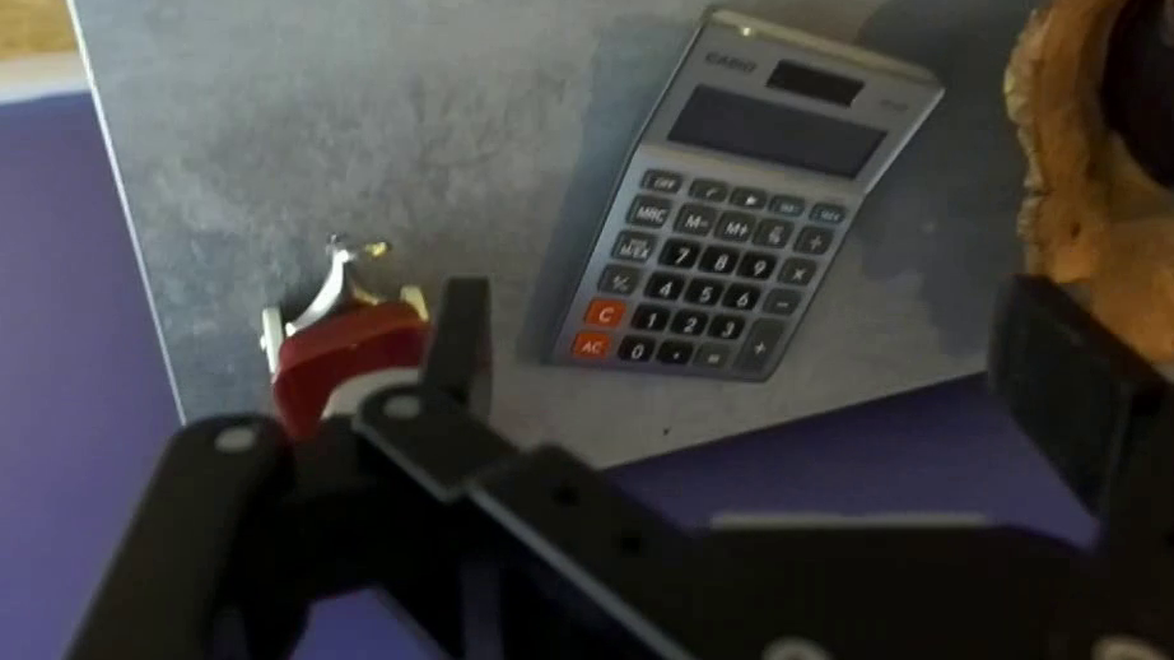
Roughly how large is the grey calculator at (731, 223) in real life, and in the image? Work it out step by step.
Actual span ≈ 13.7 cm
Opposite edges: (652, 371), (830, 41)
Span in the image = √((830 − 652)² + (371 − 41)²) = 375 px
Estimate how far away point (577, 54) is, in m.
0.296
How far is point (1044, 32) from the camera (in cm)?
29.1
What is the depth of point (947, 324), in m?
0.413
